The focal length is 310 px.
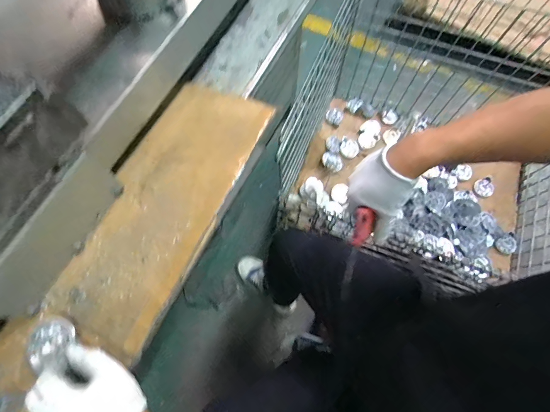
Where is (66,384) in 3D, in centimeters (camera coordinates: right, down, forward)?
(-21.8, 18.7, 32.4)

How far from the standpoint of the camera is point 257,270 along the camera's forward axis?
1.12m

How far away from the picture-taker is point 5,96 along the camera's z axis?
279 millimetres

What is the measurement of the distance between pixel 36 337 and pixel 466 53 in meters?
1.17

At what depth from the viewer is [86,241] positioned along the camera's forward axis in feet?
1.44

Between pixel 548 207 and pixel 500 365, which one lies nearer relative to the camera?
pixel 500 365

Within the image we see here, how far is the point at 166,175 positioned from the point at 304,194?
656mm

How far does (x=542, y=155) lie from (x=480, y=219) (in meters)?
0.81

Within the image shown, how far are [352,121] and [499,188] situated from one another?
573 mm

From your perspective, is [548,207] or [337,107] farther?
[337,107]

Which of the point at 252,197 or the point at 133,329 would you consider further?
the point at 252,197

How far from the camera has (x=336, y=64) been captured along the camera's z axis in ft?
3.77

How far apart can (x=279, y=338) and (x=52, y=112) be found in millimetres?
960

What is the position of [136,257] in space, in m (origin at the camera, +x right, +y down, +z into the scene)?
(-0.186, 0.069, 0.415)

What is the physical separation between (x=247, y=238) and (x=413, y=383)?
2.515 ft

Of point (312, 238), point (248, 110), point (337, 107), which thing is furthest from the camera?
point (337, 107)

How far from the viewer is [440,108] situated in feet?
3.71

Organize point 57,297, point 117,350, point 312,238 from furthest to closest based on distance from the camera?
1. point 312,238
2. point 57,297
3. point 117,350

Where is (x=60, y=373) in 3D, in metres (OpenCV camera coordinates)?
(-0.227, 0.178, 0.327)

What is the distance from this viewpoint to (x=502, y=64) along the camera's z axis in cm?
88.7

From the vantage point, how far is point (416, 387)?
0.50 meters

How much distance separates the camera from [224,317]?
1.13 m

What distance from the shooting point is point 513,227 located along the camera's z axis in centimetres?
108.5
